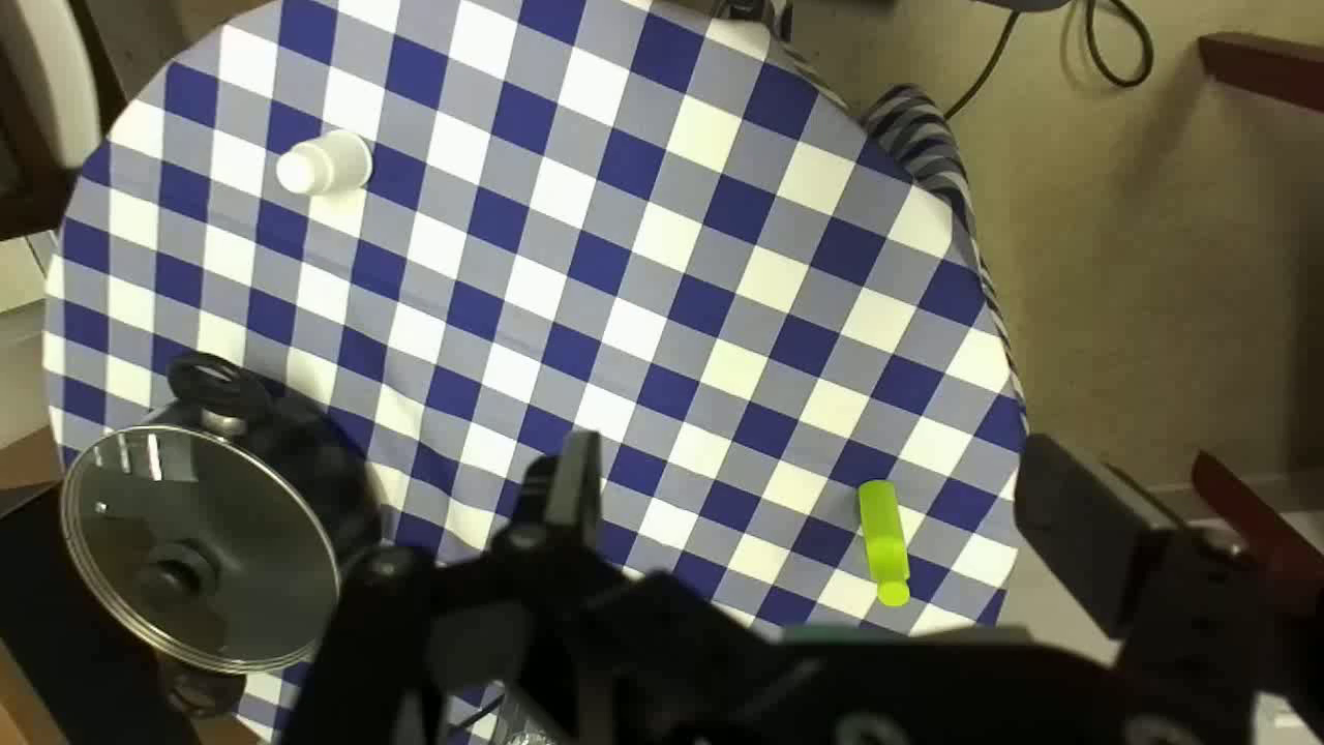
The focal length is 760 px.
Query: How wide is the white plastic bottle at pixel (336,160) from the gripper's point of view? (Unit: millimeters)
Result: 39 millimetres.
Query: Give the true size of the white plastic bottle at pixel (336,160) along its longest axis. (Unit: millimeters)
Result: 68 millimetres.
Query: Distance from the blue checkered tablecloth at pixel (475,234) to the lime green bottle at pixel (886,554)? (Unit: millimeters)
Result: 397 millimetres.
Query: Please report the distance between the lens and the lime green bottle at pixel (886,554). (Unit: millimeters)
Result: 550 millimetres.
